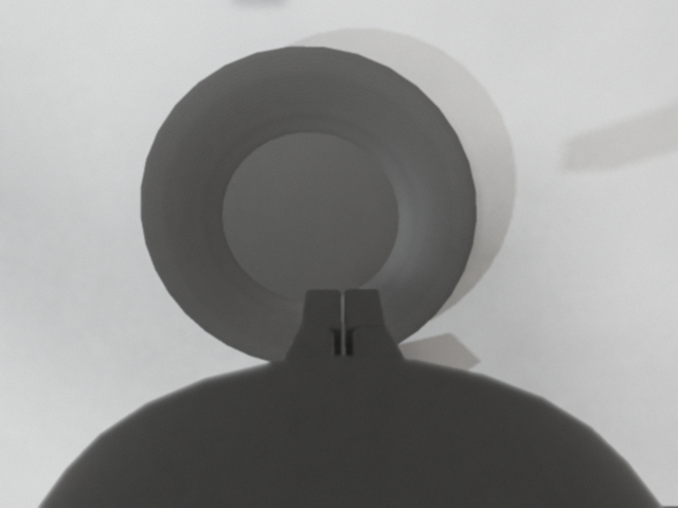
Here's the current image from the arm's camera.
[request] Do you know how far the fingertips are from the plate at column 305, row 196? Report lengths in inches.
[reply] 3.0
[request] Do you know how far the fingertips are from pixel column 480, row 2? Report lengths in inches.
[reply] 5.2
[request] Do you know how far the fingertips are from pixel column 72, row 295? Report lengths in inches.
[reply] 6.3
[request] Do you know how far the fingertips are from pixel column 200, row 271? Report lengths in inches.
[reply] 3.7
